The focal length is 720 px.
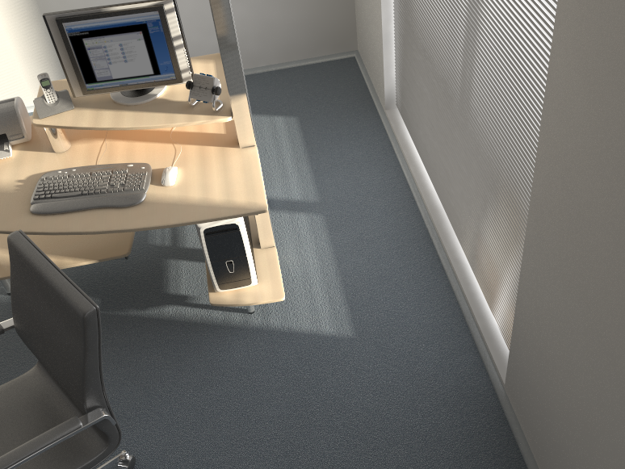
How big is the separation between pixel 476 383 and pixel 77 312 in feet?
5.39

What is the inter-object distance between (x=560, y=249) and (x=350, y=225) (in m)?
1.73

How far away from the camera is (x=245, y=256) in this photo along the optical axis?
121 inches

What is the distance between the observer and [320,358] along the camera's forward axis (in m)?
3.07

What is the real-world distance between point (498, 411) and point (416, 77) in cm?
169

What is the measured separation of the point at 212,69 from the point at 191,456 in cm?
163

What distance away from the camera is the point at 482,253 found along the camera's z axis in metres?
3.00

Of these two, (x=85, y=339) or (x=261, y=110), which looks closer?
(x=85, y=339)

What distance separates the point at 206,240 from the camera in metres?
2.97

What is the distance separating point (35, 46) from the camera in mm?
4495

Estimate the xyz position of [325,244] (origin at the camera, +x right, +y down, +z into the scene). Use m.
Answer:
(0.07, 0.05, 3.57)

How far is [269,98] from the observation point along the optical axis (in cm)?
459

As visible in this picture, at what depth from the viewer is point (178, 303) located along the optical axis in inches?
133

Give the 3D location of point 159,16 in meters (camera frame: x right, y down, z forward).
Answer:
(-0.60, -0.85, 2.79)

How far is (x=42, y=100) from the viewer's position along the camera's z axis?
3.03 meters

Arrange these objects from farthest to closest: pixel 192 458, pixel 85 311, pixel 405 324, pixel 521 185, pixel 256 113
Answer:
pixel 256 113
pixel 405 324
pixel 192 458
pixel 521 185
pixel 85 311

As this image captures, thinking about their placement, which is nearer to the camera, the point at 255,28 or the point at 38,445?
the point at 38,445

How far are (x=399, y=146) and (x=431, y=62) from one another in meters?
0.86

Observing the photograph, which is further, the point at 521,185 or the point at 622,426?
the point at 521,185

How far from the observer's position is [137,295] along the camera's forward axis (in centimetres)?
345

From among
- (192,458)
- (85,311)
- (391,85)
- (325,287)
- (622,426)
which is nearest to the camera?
(622,426)

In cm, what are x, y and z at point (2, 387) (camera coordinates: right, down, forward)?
(-107, 53, 248)

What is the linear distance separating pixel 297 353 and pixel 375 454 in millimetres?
582
